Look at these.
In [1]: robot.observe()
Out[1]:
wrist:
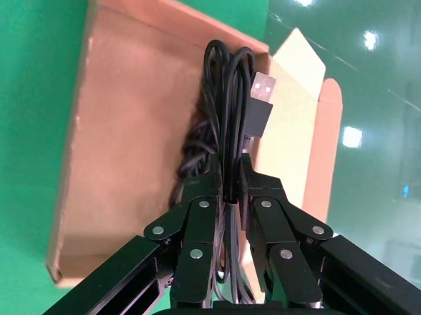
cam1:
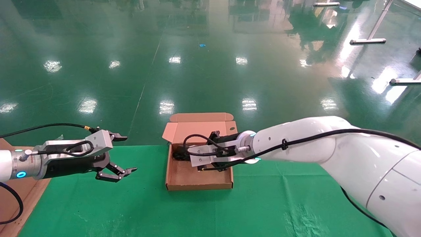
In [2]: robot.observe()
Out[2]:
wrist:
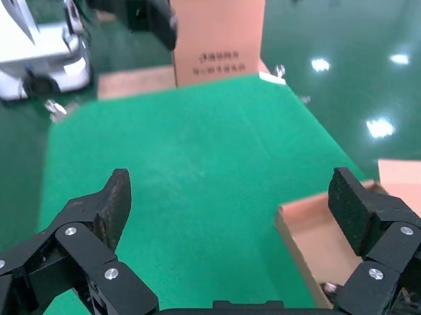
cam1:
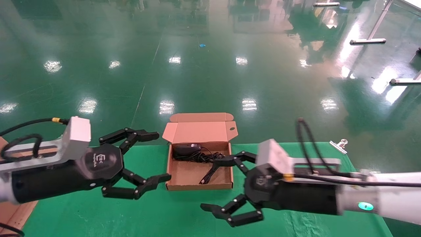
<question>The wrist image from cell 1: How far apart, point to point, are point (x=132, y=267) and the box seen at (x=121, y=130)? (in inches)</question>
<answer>9.1 inches</answer>
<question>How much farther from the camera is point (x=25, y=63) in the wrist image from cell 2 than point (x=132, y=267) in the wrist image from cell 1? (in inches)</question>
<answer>72.1 inches</answer>
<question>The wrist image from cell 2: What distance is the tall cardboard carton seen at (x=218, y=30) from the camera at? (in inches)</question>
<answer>54.8 inches</answer>
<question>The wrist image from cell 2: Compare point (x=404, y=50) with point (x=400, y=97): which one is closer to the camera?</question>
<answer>point (x=400, y=97)</answer>
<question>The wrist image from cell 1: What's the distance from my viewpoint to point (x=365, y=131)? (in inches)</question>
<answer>22.4 inches</answer>
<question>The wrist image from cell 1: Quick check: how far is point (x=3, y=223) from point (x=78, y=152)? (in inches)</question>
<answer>3.2 inches</answer>
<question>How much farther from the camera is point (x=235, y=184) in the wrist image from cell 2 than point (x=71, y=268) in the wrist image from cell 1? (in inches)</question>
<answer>13.1 inches</answer>
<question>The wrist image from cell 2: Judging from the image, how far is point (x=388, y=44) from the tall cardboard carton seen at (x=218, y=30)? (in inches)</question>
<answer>61.8 inches</answer>
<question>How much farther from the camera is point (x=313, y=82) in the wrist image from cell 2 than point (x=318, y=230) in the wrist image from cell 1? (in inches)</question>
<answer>73.5 inches</answer>
